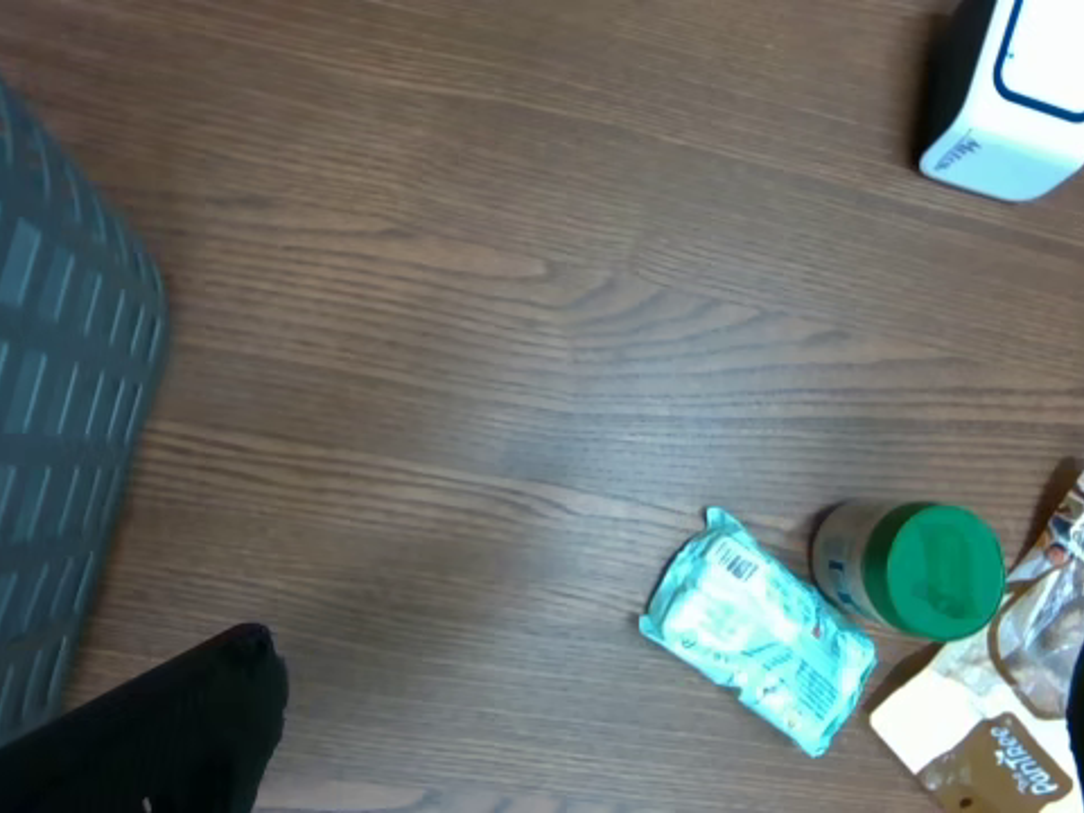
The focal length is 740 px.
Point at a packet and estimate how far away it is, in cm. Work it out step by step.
Position in the image: (737, 617)
Edges: (672, 563), (858, 699)
Size in the image = √((858 − 672)² + (699 − 563)²) = 230 px
Real size ≈ 12.2 cm
Distance = focal length × real size / size in the image = 740 × 12.2 / 230 = 39.3 cm
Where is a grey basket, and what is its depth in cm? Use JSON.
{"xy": [39, 285], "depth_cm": 24.1}
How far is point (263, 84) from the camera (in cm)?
39.1
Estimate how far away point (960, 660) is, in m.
0.416
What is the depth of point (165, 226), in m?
0.373
